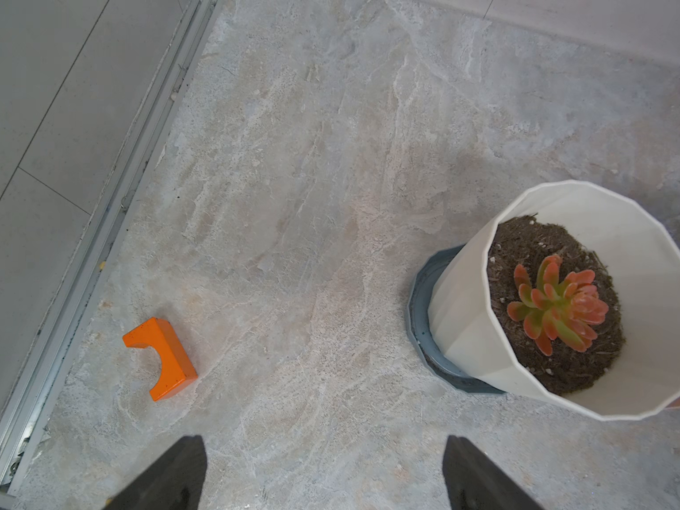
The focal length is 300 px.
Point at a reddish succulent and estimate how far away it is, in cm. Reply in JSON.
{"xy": [557, 308], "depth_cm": 20.5}
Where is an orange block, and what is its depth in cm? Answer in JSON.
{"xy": [153, 334], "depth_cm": 25.3}
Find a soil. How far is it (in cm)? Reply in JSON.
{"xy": [569, 371], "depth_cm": 21.0}
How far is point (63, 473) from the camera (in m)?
0.249
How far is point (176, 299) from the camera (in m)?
0.289
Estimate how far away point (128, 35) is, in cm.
33.2
